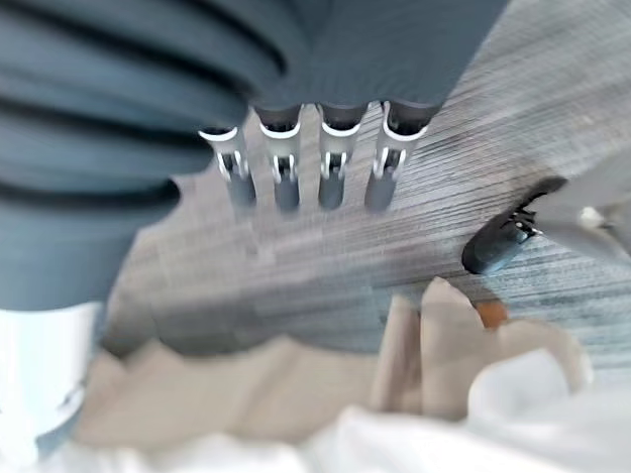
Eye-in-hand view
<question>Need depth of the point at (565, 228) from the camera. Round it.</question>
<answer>~13 inches.</answer>
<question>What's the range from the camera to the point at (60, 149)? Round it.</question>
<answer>~2 inches.</answer>
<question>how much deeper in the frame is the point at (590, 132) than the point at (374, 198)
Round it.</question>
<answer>~12 inches.</answer>
